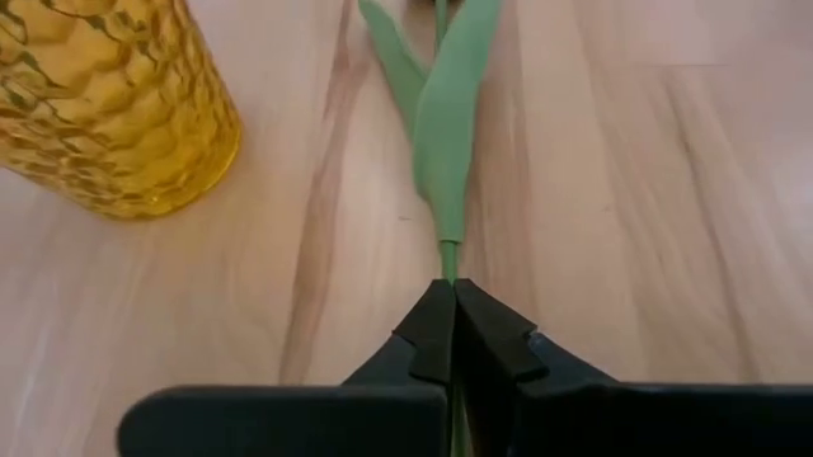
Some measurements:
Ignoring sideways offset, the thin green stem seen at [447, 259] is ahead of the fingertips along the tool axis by 0.8 cm.
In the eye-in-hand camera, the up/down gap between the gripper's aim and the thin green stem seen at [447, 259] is 1.0 cm up.
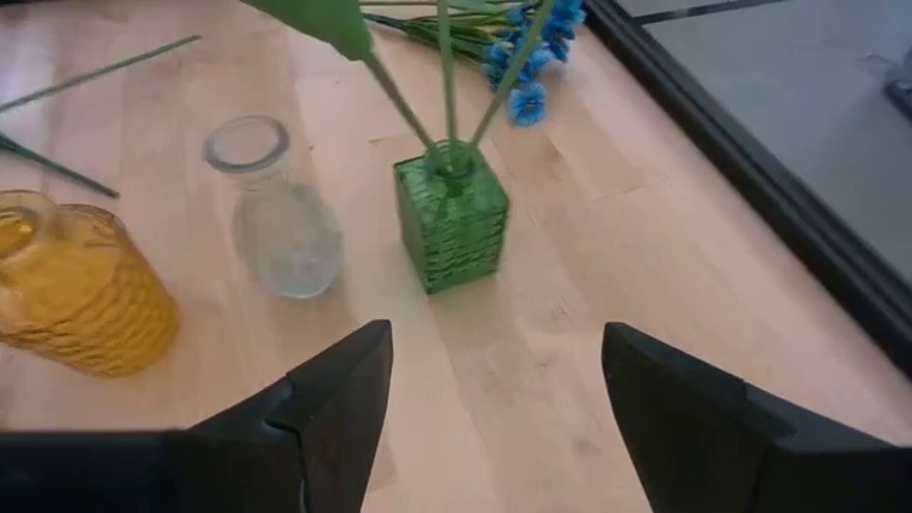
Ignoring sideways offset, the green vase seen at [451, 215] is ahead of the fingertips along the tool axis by 13.9 cm.
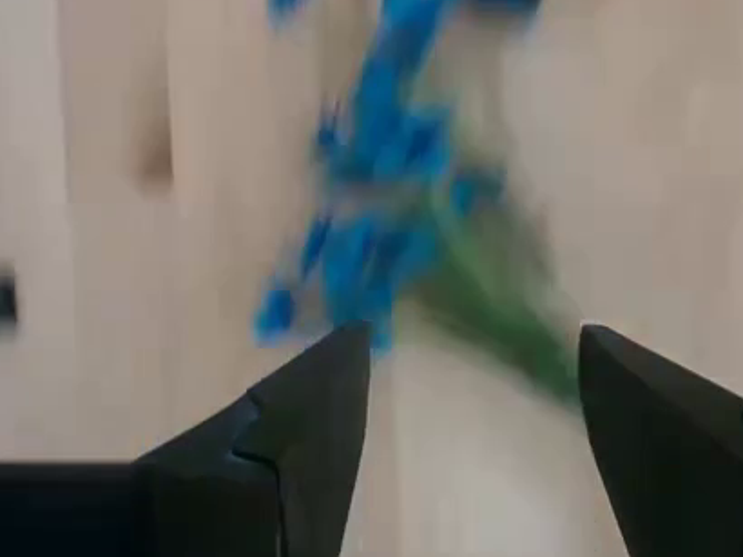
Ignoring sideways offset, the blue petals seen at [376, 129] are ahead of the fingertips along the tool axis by 17.1 cm.
